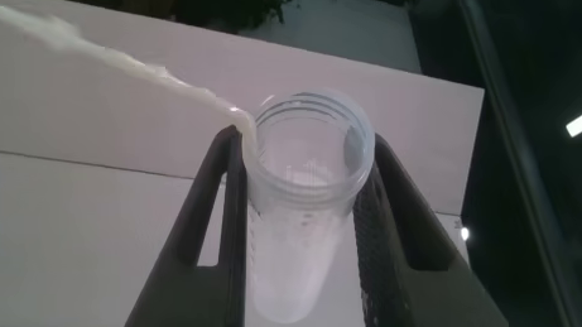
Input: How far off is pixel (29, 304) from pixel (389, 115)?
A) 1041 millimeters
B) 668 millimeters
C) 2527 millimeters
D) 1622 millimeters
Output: A)
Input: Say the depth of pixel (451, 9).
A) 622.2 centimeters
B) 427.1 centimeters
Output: B)
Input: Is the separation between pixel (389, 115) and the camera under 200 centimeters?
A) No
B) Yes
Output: B)
